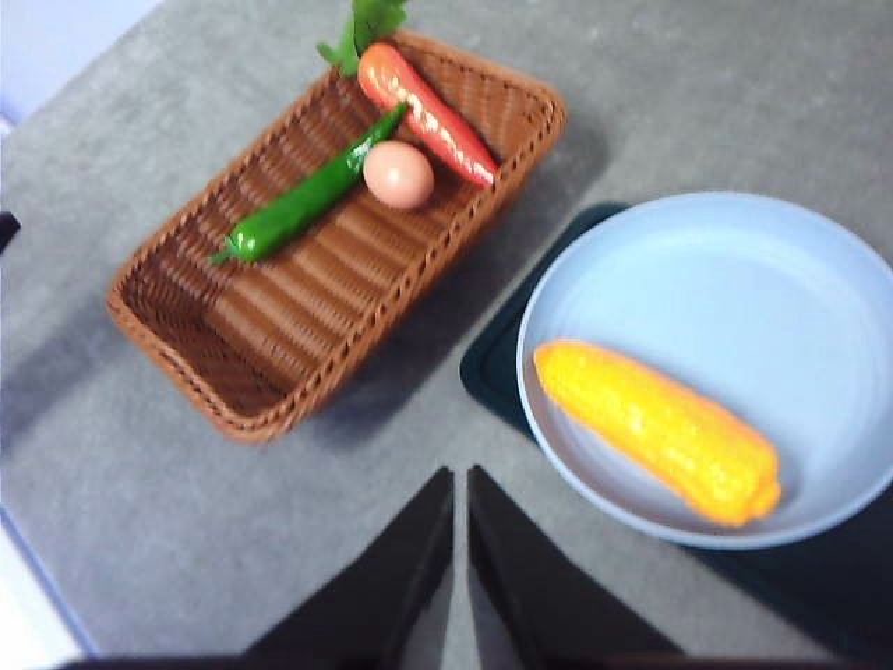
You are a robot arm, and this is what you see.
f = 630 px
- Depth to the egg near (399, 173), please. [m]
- About 0.422 meters.
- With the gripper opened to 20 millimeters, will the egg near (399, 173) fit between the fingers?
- No.
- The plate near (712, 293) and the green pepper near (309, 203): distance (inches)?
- About 10.9 inches.
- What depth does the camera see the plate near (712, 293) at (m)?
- About 0.372 meters.
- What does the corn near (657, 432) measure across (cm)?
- About 4.5 centimeters.
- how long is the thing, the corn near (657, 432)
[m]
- About 0.132 meters.
